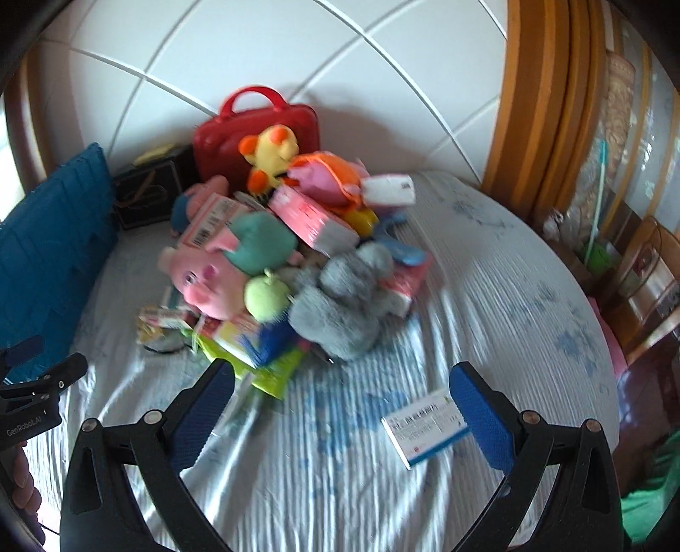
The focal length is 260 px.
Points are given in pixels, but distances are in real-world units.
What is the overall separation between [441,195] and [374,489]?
2.230ft

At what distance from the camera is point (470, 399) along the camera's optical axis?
8.6cm

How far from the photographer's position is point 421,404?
0.273m

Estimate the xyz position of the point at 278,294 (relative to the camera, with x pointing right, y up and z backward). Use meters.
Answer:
(-0.073, -0.007, -0.309)

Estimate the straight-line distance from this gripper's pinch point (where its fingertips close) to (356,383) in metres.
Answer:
0.203

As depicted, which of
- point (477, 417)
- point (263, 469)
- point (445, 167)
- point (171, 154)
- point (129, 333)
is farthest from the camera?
point (445, 167)

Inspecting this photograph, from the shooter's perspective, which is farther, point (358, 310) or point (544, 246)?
point (544, 246)

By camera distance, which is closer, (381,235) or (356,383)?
(356,383)

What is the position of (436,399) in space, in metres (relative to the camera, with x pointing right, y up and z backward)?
(0.115, -0.132, -0.275)

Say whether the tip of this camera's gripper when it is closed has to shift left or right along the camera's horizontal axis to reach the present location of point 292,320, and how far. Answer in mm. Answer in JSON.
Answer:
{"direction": "left", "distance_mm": 55}

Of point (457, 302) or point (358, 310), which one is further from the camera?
point (457, 302)

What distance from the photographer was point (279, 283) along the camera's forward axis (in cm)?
31.4

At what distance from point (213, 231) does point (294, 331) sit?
0.208 meters

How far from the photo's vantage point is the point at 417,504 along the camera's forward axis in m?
0.202

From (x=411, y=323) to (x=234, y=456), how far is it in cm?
29.8

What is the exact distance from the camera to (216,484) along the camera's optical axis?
0.213m

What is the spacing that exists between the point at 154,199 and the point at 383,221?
590 millimetres

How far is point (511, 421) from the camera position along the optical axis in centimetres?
6.4

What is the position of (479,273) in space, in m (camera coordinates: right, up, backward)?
(0.263, 0.027, -0.440)

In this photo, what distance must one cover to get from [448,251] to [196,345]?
0.473 m

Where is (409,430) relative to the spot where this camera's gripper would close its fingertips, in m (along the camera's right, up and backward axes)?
(0.077, -0.122, -0.123)

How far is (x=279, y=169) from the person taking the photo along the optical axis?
434mm

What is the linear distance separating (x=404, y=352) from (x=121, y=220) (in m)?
0.823

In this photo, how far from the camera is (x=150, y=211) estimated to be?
0.561 metres

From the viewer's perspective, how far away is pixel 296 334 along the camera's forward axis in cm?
31.7

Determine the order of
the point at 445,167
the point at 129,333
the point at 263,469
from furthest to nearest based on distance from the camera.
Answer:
the point at 445,167
the point at 129,333
the point at 263,469

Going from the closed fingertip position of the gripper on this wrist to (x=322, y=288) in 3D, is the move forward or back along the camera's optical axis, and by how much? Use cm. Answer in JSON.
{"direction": "forward", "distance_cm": 18.5}
